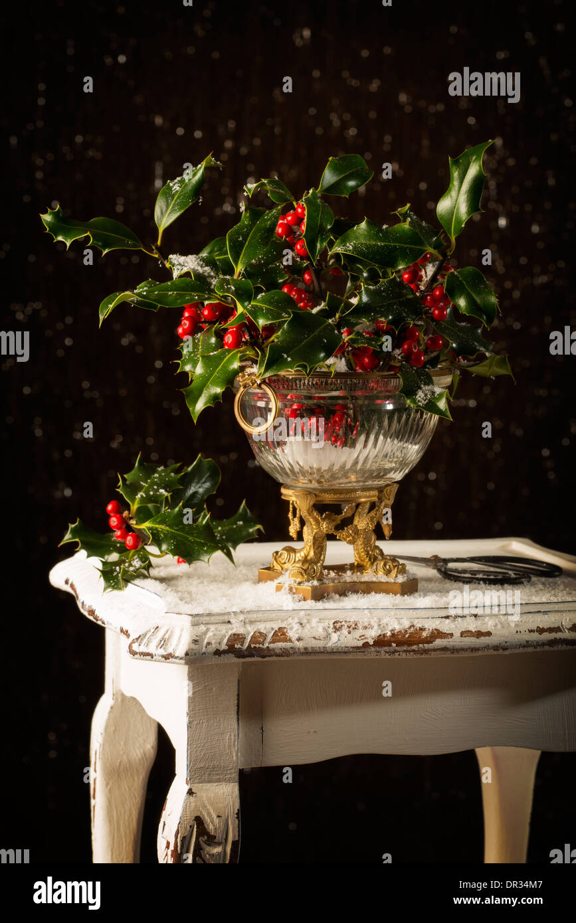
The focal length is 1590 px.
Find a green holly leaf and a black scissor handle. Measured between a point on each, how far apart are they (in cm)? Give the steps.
Green holly leaf: at (462, 191), depth: about 96.4 cm
Black scissor handle: at (519, 565), depth: about 110.5 cm
Offset in the image plane: about 24.3 cm
Depth offset = 110.5 - 96.4 = 14.1 cm
Total distance = sqrt(offset in the image plane^2 + depth offset^2) = sqrt(24.3^2 + 14.1^2) = 28.1 cm
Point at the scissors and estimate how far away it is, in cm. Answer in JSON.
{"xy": [488, 568], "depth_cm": 110.7}
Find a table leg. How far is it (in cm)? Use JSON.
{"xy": [118, 768], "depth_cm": 113.4}
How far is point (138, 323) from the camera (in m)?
1.500
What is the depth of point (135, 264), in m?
1.476
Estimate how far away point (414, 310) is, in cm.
97.9
